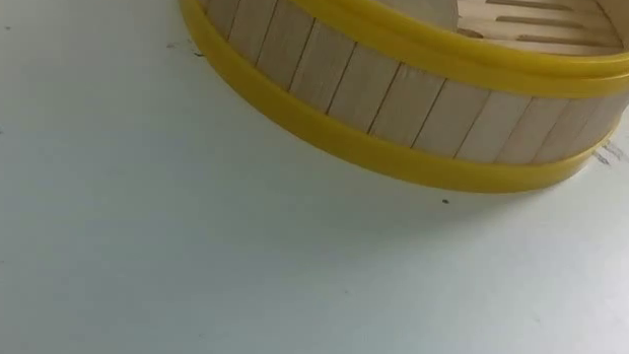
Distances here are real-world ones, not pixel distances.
> Length of the straight line joining pixel [122, 306] and pixel [66, 156]?
It's about 7.0 cm.
> How far would I have to move to get from pixel [604, 191] to pixel [299, 246] in a straight line?
I'd say 16.2 cm.
> Is pixel [148, 79] nearer the camera than pixel [6, 228], or is it the reverse?
That would be pixel [6, 228].
> Is the gap between the camera and pixel [299, 246] smaller than 60 cm? True or false?
True
> Could you estimate how far pixel [66, 156] is from the camera?
Roughly 32.9 cm from the viewpoint.
> What is the distance between the camera and pixel [365, 130]?
Around 37.0 cm.
> How far away from the viewer does pixel [122, 306] sit?
That's 28.8 cm.
